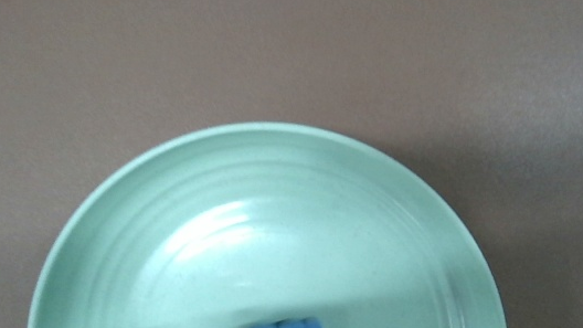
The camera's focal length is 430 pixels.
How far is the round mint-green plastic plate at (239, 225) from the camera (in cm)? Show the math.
Actual size: about 19.0 cm
Edges: (34, 298), (498, 298)
Size in pixels = 498 - 34 = 464 px
Depth = focal length * actual size / size in pixels = 430 * 19.0 / 464 = 17.6 cm
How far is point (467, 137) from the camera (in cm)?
19.3
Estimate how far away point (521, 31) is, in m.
0.190
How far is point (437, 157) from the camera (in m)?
0.194
